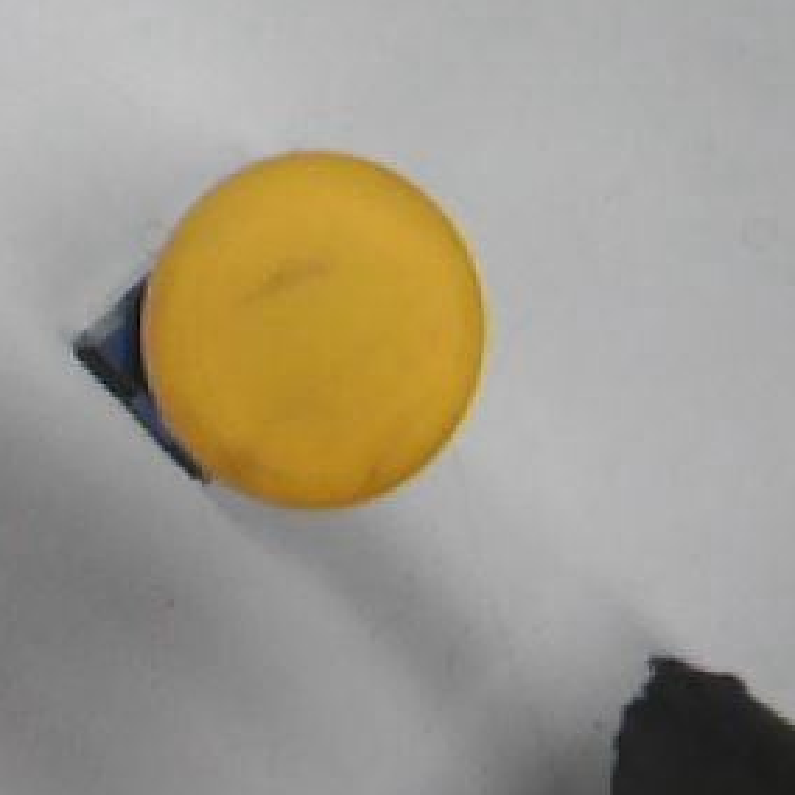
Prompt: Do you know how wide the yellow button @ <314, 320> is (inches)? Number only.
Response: 1.5

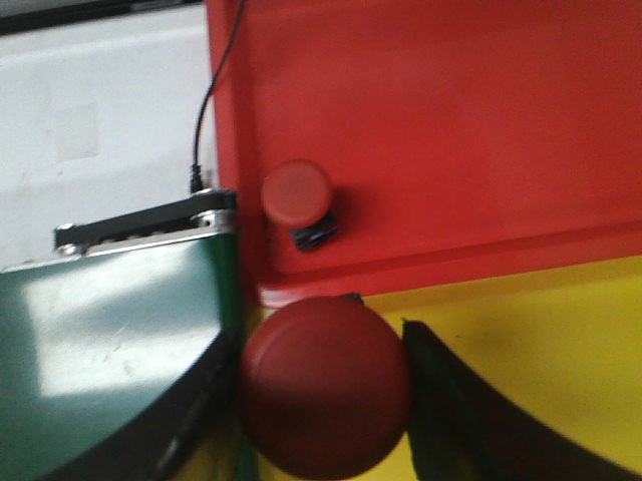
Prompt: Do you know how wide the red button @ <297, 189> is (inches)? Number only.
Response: 1.5

